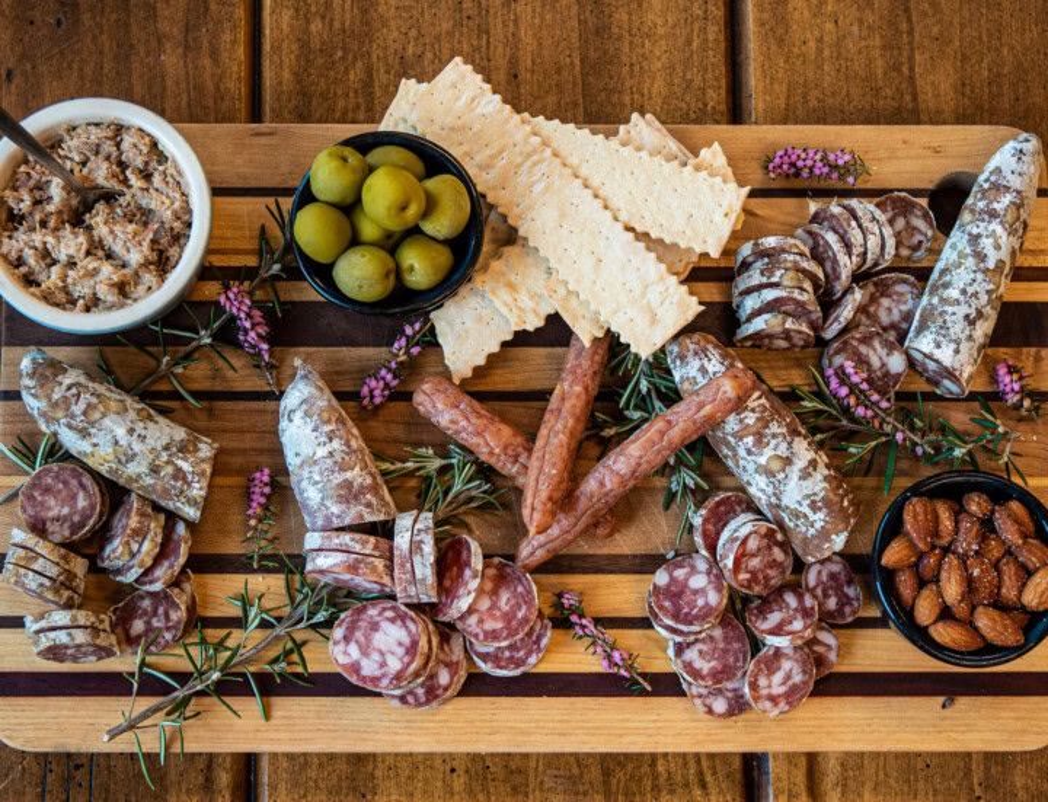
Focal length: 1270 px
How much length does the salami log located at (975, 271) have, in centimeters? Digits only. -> 12.5
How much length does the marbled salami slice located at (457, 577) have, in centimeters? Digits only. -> 4.0
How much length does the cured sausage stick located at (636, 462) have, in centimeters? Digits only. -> 13.5
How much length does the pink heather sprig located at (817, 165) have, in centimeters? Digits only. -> 5.2
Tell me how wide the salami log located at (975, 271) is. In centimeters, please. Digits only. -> 3.3
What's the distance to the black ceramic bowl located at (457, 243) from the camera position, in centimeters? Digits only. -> 55.8
